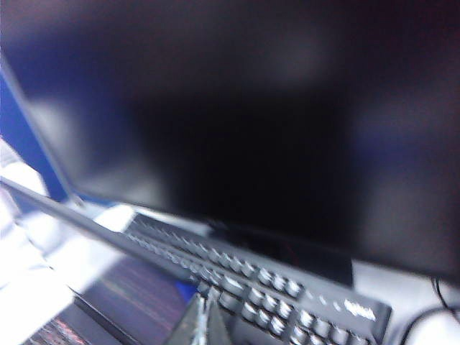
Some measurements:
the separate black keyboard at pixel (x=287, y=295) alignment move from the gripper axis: 6.8 cm to the right / 24.3 cm down
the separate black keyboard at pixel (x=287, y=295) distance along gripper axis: 19.0 cm
